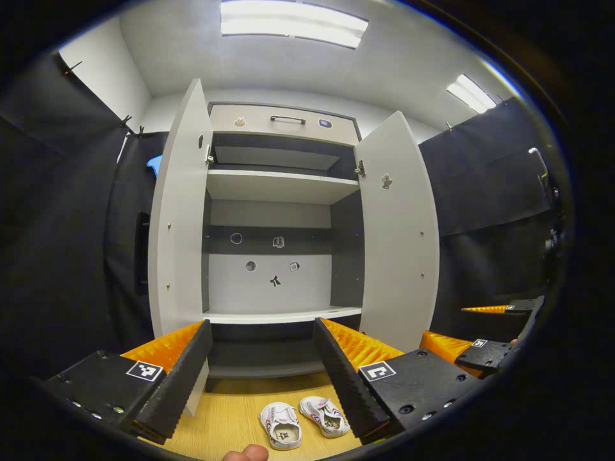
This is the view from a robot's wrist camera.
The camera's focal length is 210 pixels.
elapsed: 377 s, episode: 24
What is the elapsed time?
377 s
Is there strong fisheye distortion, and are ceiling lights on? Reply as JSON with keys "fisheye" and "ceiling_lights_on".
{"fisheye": true, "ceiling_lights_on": true}
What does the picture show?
A fisheye view of an open grey and white cabinet with a pair of white shoes on the floor in front and orange-tipped gripper jaws in the foreground.
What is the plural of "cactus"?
Cacti or cactuses
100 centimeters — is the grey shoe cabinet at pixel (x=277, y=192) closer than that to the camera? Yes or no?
yes
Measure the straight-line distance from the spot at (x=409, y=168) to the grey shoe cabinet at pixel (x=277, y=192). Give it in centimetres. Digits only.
43.0
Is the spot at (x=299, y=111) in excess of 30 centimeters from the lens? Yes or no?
yes
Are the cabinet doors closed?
No, the cabinet doors are standing open.
